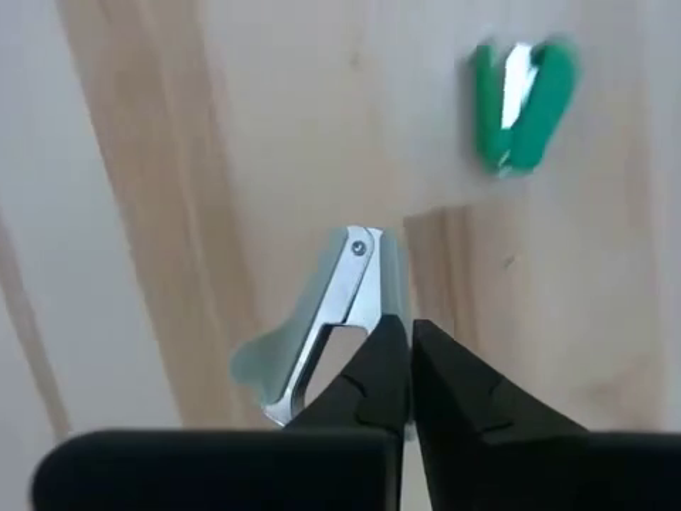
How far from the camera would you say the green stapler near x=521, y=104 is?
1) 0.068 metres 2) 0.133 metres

2) 0.133 metres

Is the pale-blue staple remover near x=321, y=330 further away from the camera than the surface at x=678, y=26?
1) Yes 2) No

2) No

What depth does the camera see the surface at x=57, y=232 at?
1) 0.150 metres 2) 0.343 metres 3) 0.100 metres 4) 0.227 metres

1) 0.150 metres

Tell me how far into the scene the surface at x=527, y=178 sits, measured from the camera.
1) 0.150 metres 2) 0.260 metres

1) 0.150 metres

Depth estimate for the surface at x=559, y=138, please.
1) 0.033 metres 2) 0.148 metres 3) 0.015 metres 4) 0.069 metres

2) 0.148 metres

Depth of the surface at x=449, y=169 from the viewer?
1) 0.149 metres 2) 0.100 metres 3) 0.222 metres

1) 0.149 metres

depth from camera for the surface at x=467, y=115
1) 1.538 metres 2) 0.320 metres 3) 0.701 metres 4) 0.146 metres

4) 0.146 metres

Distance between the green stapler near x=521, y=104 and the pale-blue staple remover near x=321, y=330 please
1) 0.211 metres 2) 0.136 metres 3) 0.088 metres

3) 0.088 metres

